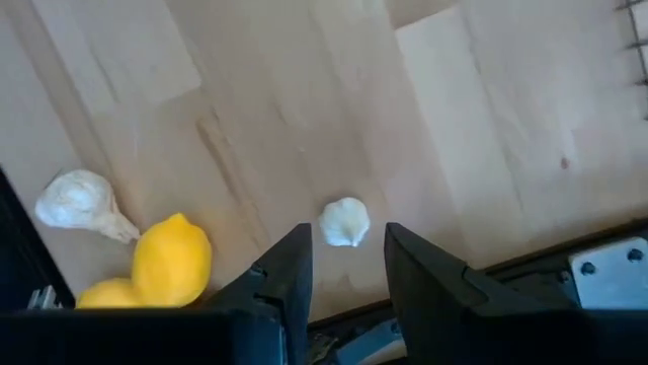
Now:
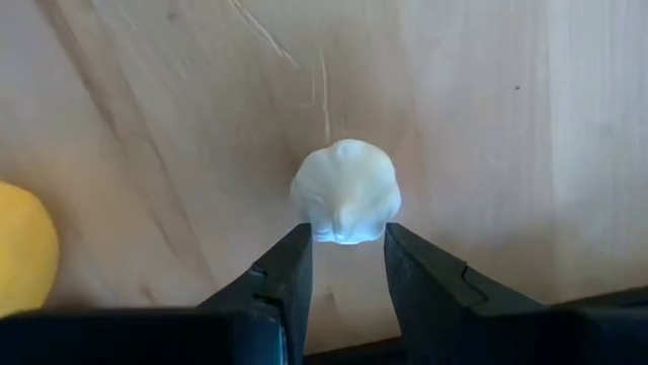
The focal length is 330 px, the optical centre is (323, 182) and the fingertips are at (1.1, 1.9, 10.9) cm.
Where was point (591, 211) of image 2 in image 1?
[478, 210]
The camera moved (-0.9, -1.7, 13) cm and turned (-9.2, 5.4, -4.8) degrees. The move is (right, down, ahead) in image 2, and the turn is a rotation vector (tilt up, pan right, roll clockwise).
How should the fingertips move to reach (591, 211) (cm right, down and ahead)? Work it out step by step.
Same point in image 1: (478, 210)
Lens distortion: small
Without the rotation = (478, 210) rotated by (9.2, -5.4, 4.8) degrees = (441, 168)
Parallax in x = 441 - 591 = -150 px
Pixels from centre = 441 - 323 = 118 px
Depth = (focal length × move right - pixels from centre × move ahead) / parallax = (330 × (-0.9) - 118 × 13) / (-150) = (-297 - 1534) / (-150) = -1831 / (-150) = 12.2 cm
Right of the camera ≈ 10.1 cm
Down from the camera ≈ 1.1 cm
From the fingertips = (right, down, depth) - fingertips = (10.1, 1.1, 12.2) - (1.1, 1.9, 10.9) = (9.0, -0.8, 1.3) cm
Between the fingers? no
